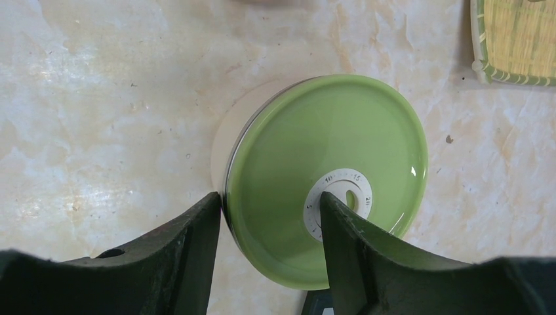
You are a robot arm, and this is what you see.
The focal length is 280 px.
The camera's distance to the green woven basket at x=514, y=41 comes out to 253 mm.
